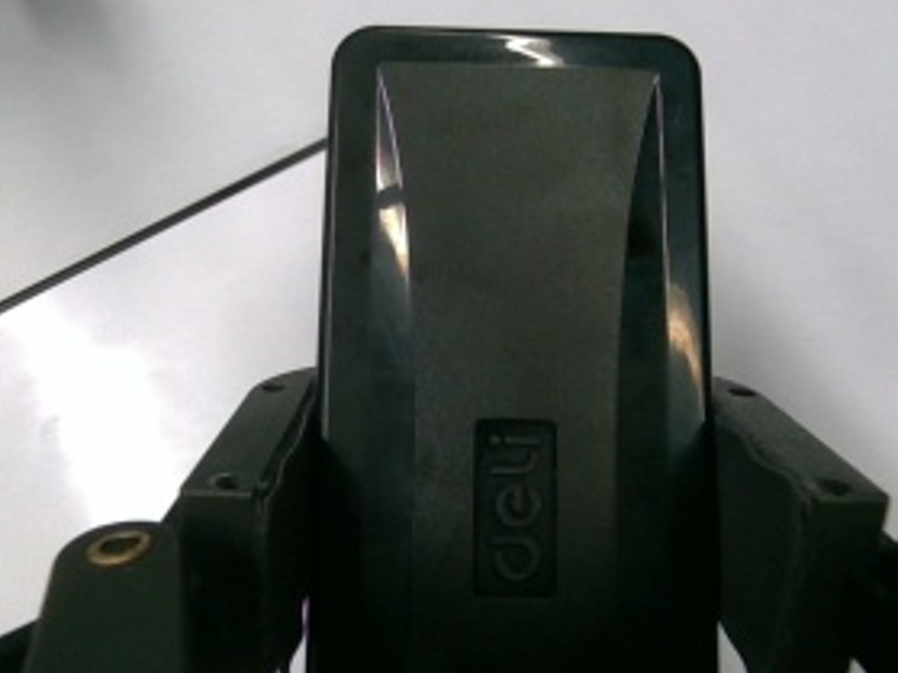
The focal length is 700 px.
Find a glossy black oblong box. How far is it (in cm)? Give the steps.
Location: (516, 594)
Edges: (323, 391), (706, 391)
Size in the image = 706 − 323 = 383 px
Real size ≈ 4.2 cm
Depth = focal length × real size / size in the image = 700 × 4.2 / 383 = 7.7 cm
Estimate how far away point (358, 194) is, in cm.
7.9
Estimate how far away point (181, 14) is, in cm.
21.9
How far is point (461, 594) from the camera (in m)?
0.072
